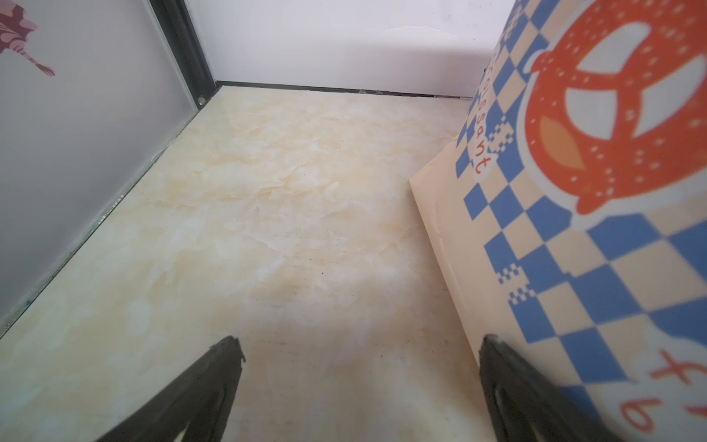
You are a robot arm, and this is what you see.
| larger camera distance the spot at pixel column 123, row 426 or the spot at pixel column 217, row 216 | The spot at pixel column 217, row 216. |
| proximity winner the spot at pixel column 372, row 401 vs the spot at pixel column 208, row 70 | The spot at pixel column 372, row 401. |
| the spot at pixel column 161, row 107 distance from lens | 0.339 m. |
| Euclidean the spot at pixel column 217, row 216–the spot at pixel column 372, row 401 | 0.183 m. |
